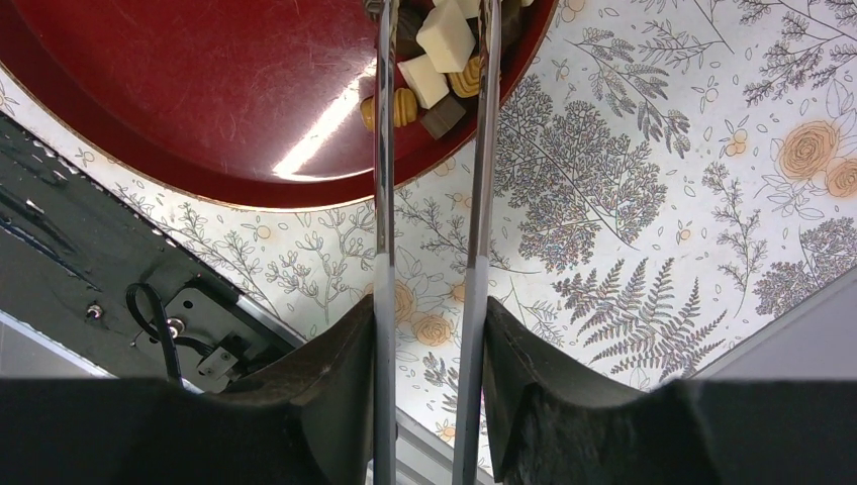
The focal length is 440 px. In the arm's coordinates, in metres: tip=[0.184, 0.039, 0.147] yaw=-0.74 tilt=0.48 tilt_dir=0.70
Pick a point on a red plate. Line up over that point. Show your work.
Red plate: pixel (212, 88)
Where the gripper would land: (417, 188)
Offset right in the image ≈ -0.115 m
Offset up in the image ≈ 0.064 m
Image right, in the arm's axes = (cos(yaw), sin(yaw)) = (cos(-0.74), sin(-0.74)) = (0.738, -0.674)
Image up, in the arm's axes = (-sin(yaw), cos(yaw)) = (0.674, 0.738)
Move = offset right · image right + offset up · image up = -0.115 · (0.738, -0.674) + 0.064 · (0.674, 0.738) = (-0.042, 0.125) m
Target = tip + move = (0.184, 0.039) + (-0.042, 0.125) = (0.142, 0.164) m
Length of the move = √((-0.042)² + 0.125²) = 0.132 m
Lined up to begin with (within 0.02 m)? 0.132 ≥ 0.02, so no
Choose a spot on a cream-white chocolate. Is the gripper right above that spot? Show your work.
Cream-white chocolate: pixel (426, 81)
Where the gripper would land: (417, 188)
Offset right in the image ≈ 0.006 m
Offset up in the image ≈ 0.066 m
Image right, in the arm's axes = (cos(yaw), sin(yaw)) = (cos(-0.74), sin(-0.74)) = (0.738, -0.674)
Image up, in the arm's axes = (-sin(yaw), cos(yaw)) = (0.674, 0.738)
Move = offset right · image right + offset up · image up = 0.006 · (0.738, -0.674) + 0.066 · (0.674, 0.738) = (0.049, 0.045) m
Target = tip + move = (0.184, 0.039) + (0.049, 0.045) = (0.233, 0.084) m
Length of the move = √(0.049² + 0.045²) = 0.067 m
Lined up (within 0.02 m)? 0.067 ≥ 0.02, so no
